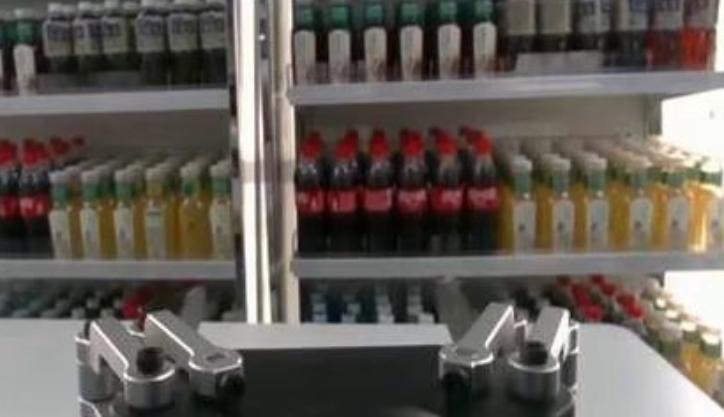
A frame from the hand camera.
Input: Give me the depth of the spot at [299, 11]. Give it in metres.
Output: I'd estimate 1.183 m.
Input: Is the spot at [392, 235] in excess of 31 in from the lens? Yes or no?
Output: Yes
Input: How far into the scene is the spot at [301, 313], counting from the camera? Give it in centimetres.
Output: 135.2 cm or so.
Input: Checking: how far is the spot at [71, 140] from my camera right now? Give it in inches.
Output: Somewhere near 56.0 in.
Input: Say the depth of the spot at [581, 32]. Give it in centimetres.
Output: The camera is 119.4 cm from the spot at [581, 32].
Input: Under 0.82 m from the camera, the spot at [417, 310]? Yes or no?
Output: No
